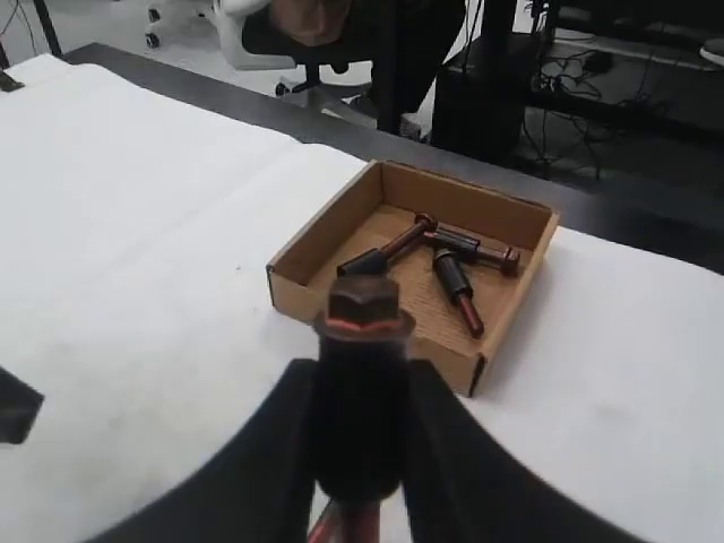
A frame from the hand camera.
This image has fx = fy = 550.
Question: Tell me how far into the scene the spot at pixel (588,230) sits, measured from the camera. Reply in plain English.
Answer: Looks like 45.8 cm.

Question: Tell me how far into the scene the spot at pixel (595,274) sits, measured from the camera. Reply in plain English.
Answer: Looks like 41.5 cm.

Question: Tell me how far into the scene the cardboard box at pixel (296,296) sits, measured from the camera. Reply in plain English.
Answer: Looks like 35.8 cm.

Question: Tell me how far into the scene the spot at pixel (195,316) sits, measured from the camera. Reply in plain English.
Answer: Looks like 38.3 cm.

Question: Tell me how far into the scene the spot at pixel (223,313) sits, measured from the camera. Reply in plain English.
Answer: Looks like 38.5 cm.

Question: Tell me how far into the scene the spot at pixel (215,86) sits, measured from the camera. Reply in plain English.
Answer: Looks like 66.8 cm.

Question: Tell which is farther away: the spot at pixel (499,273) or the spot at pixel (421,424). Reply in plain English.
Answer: That would be the spot at pixel (499,273).

